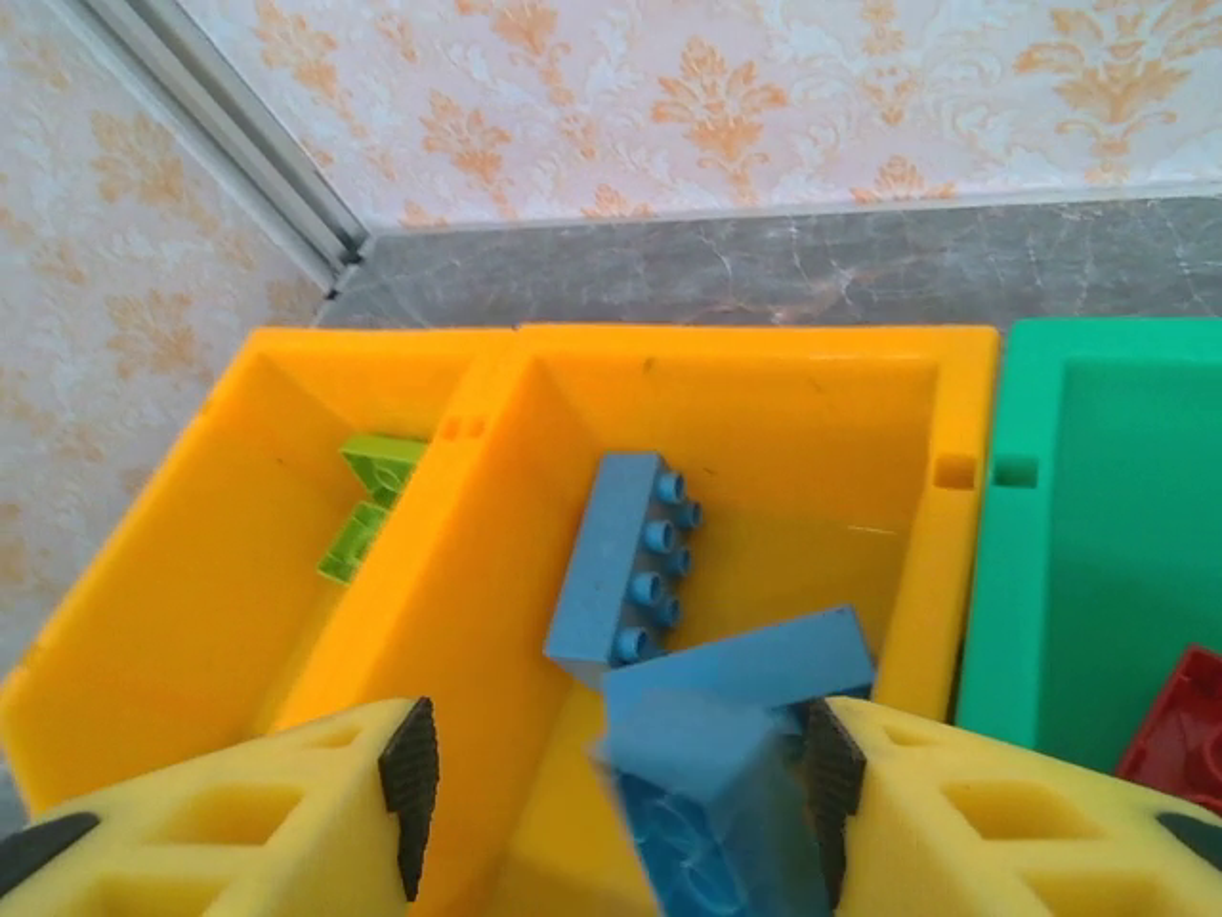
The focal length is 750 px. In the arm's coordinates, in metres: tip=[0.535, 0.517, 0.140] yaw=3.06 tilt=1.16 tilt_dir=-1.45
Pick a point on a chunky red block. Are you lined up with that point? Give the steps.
Chunky red block: at (1173, 755)
Spot straight below the gripper: (816, 869)
Error right in the image ≈ 0.077 m
Error up in the image ≈ 0.014 m
Image right, in the arm's axes = (cos(yaw), sin(yaw)) = (cos(3.06), sin(3.06)) = (-0.997, 0.082)
Image up, in the arm's axes = (-sin(yaw), cos(yaw)) = (-0.082, -0.997)
Move = error right × image right + error up × image up = 0.077 × (-0.997, 0.082) + 0.014 × (-0.082, -0.997) = (-0.078, -0.008) m
New position = tip + move = (0.535, 0.517) + (-0.078, -0.008) = (0.457, 0.509) m
Length of the move = √((-0.078)² + (-0.008)²) = 0.078 m
Lined up (within 0.02 m)? 0.078 ≥ 0.02, so no
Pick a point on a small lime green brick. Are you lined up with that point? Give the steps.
Small lime green brick: at (340, 562)
Spot straight below the gripper: (816, 869)
Error right in the image ≈ -0.159 m
Error up in the image ≈ 0.111 m
Image right, in the arm's axes = (cos(yaw), sin(yaw)) = (cos(3.06), sin(3.06)) = (-0.997, 0.082)
Image up, in the arm's axes = (-sin(yaw), cos(yaw)) = (-0.082, -0.997)
Move = error right × image right + error up × image up = -0.159 × (-0.997, 0.082) + 0.111 × (-0.082, -0.997) = (0.149, -0.124) m
New position = tip + move = (0.535, 0.517) + (0.149, -0.124) = (0.684, 0.393) m
Length of the move = √(0.149² + (-0.124)²) = 0.194 m
Lined up (within 0.02 m)? 0.194 ≥ 0.02, so no
